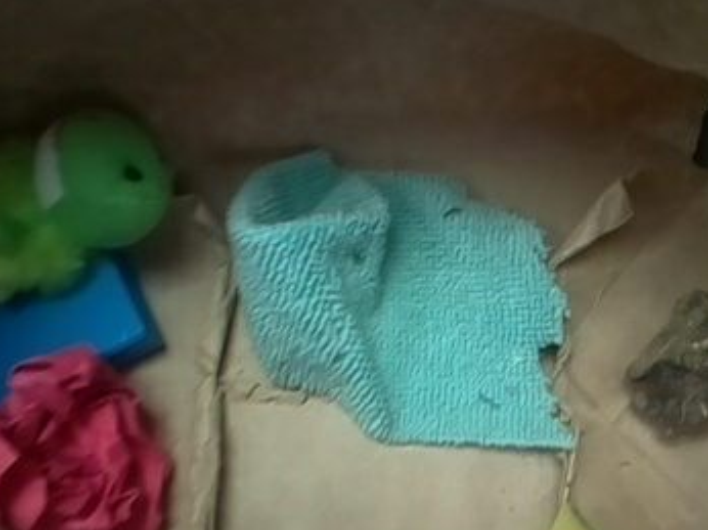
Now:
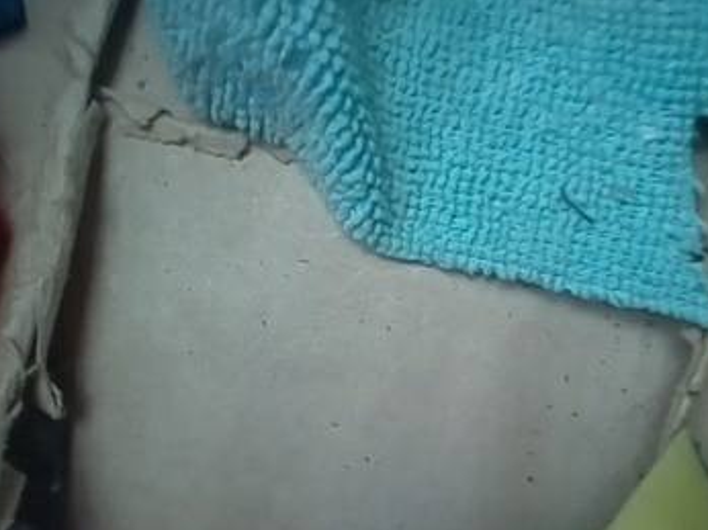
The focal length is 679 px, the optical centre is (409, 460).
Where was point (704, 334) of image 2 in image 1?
[568, 453]
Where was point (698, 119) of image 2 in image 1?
[539, 349]
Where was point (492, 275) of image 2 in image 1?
[451, 442]
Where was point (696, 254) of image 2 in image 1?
[554, 414]
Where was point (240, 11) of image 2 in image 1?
[308, 340]
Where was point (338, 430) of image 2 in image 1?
out of view
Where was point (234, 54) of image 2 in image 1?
[303, 357]
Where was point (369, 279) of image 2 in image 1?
[384, 456]
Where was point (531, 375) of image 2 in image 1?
[483, 492]
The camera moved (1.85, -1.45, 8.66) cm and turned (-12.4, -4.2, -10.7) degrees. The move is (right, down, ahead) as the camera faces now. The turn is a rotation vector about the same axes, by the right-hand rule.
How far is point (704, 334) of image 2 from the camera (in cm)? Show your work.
Same point in image 1: (568, 453)
Lens distortion: small
Corrected for the turn = (568, 453) rotated by (12.4, 4.2, 10.7) degrees = (638, 339)
Shift in x = 638 - 704 = -66 px
Pixels from centre = 638 - 409 = 229 px
Depth = (focal length · move right - pixels from centre · move ahead) / shift = (679 · 1.85 - 229 · 8.66) / (-66) = (1256.15 - 1983.14) / (-66) = -726.99 / (-66) = 11.0 cm
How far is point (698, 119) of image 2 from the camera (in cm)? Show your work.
Same point in image 1: (539, 349)
Lens distortion: too large to triangulate
Depth by eye ≈ 9.6 cm
